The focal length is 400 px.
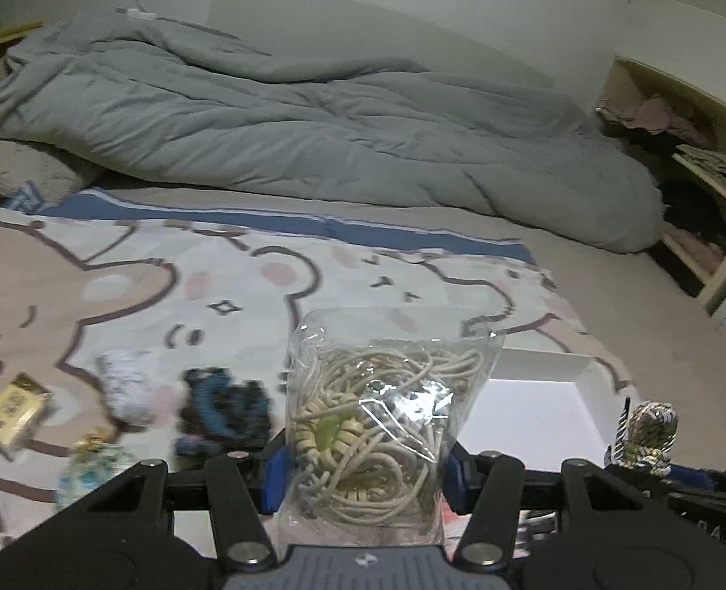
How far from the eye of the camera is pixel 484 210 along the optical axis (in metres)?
0.860

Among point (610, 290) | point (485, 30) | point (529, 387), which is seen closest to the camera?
point (529, 387)

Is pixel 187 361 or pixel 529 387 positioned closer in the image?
pixel 187 361

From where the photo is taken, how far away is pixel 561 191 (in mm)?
909

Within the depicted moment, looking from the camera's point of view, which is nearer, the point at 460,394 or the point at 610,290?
the point at 460,394

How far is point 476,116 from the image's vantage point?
3.214 ft

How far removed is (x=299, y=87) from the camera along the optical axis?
2.862 ft

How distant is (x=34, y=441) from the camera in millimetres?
244

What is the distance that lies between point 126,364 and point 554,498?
1.098 feet

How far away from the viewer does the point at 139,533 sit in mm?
54

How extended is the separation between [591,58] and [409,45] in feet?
2.420

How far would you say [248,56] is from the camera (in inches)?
33.41

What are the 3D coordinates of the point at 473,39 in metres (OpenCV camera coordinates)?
(0.351, -0.844, 1.060)

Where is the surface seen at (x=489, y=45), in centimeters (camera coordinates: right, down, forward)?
(40.8, -84.2, 107.9)

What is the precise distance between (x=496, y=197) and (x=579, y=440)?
1.945 feet

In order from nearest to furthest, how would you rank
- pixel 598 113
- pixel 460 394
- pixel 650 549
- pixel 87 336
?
pixel 650 549 → pixel 460 394 → pixel 87 336 → pixel 598 113

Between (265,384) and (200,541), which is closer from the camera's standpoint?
(200,541)

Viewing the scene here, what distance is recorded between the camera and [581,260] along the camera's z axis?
849 millimetres

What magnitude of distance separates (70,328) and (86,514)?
1.293 feet

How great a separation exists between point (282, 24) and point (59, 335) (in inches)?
40.04

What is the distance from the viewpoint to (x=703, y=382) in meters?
0.606

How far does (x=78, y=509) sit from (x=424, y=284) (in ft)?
1.757

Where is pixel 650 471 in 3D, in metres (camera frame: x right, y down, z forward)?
(0.160, 0.091, 0.160)
